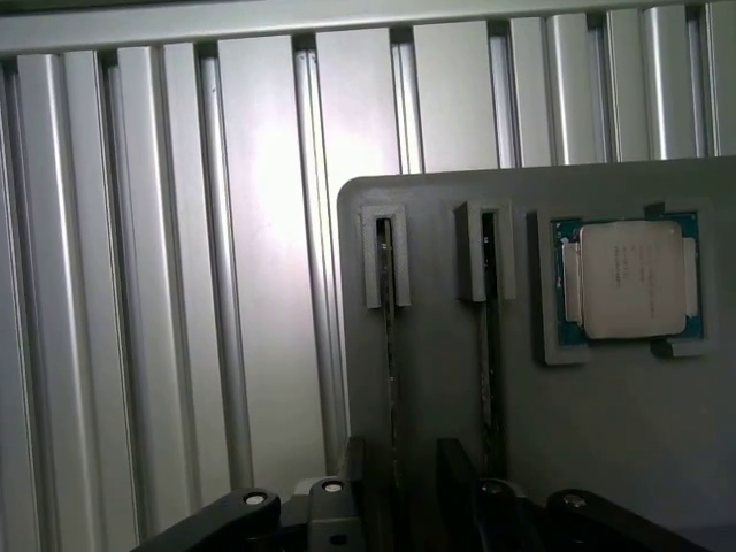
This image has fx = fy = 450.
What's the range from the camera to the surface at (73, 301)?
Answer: It's about 18.5 centimeters away.
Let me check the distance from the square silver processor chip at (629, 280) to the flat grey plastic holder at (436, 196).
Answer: Estimated: 7.6 centimeters.
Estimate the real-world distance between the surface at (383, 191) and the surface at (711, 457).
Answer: Estimated: 16.6 centimeters.
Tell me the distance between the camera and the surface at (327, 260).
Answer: Maybe 18.6 centimeters.
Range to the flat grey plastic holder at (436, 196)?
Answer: Around 17.5 centimeters.
